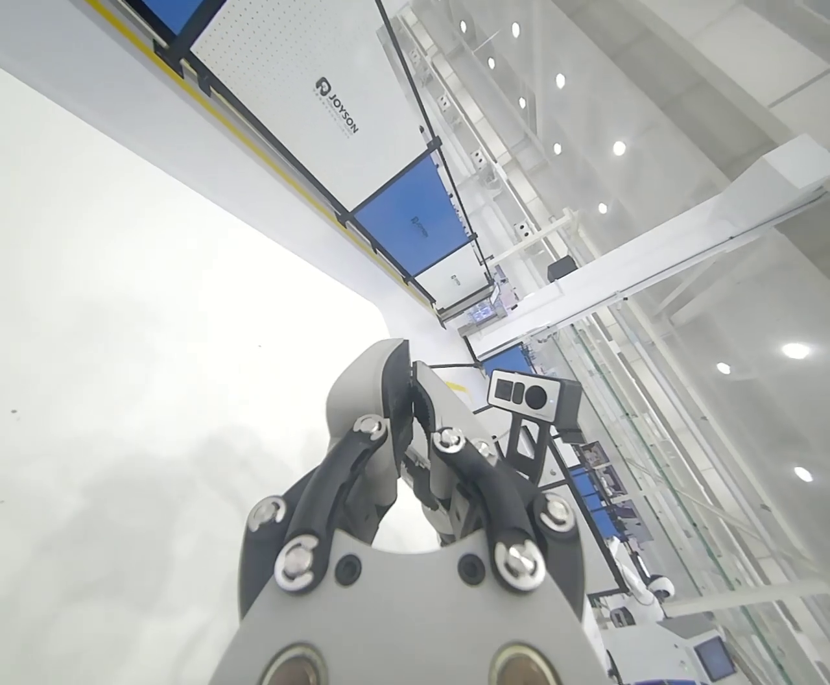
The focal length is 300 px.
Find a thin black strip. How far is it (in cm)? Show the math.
Location: (433, 143)
Edge pixels: (356, 213), (439, 140)
Size in pixels = √((439 - 356)² + (213 - 140)²) = 111 px
Actual size ≈ 73.1 cm
Distance from the camera = focal length × actual size / size in pixels = 300 × 73.1 / 111 = 197.6 cm
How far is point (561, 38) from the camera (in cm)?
316.5
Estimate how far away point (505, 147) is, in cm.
451.7
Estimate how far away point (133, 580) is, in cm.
17.8
